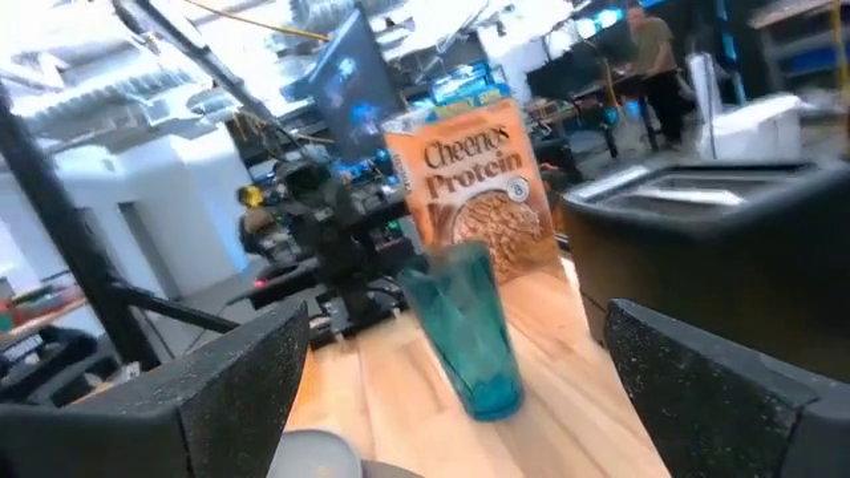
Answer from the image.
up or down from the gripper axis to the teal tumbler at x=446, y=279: down
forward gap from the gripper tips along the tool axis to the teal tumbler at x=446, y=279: 24 centimetres
